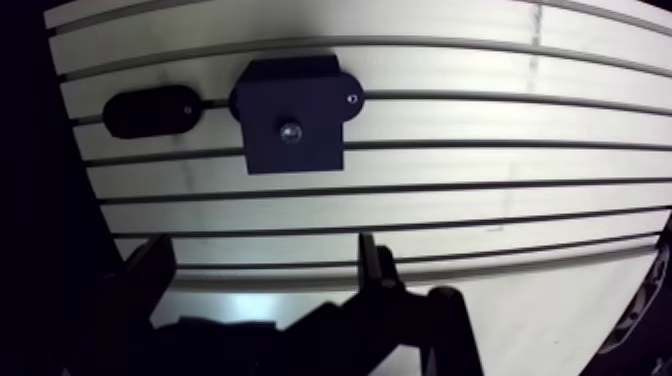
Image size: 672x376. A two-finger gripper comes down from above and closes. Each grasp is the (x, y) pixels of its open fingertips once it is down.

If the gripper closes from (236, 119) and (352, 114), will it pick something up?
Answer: Yes

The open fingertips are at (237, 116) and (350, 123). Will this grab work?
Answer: Yes

